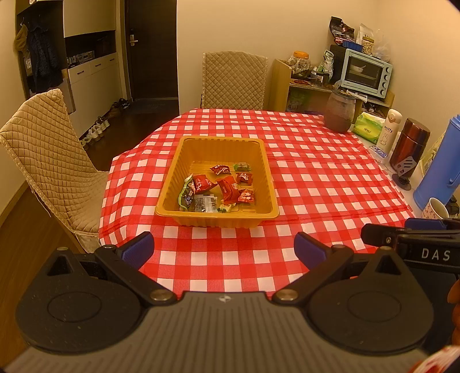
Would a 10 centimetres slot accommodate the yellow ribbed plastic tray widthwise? no
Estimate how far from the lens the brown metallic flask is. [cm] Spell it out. fifty-two centimetres
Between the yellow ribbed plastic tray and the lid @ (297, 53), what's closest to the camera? the yellow ribbed plastic tray
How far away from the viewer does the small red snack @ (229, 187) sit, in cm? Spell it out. forty-five centimetres
